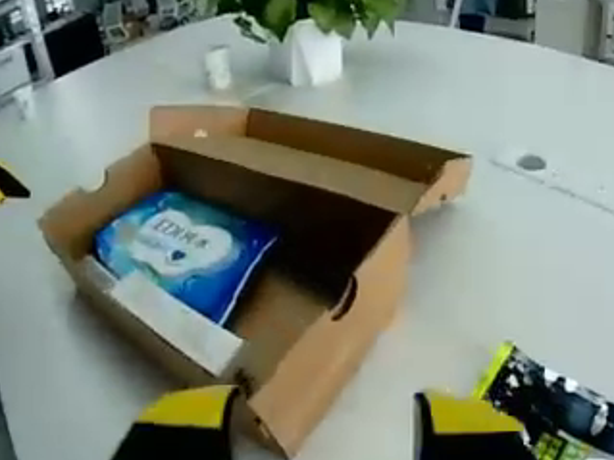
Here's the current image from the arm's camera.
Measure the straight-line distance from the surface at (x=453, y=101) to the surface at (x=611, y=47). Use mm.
The real-world distance between the surface at (x=453, y=101) and the surface at (x=611, y=47) is approximately 2702 millimetres.
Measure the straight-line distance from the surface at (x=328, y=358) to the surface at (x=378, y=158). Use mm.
The real-world distance between the surface at (x=328, y=358) and the surface at (x=378, y=158) is approximately 266 millimetres.
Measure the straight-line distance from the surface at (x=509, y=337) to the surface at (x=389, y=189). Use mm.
The real-world distance between the surface at (x=509, y=337) and the surface at (x=389, y=189) is approximately 154 millimetres.
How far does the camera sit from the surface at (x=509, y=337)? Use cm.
The range from the camera to the surface at (x=509, y=337) is 26.6 centimetres.
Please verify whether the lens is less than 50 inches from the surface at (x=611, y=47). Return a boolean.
False
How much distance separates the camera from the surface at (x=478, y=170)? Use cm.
In camera coordinates, the surface at (x=478, y=170) has a depth of 43.4 centimetres.
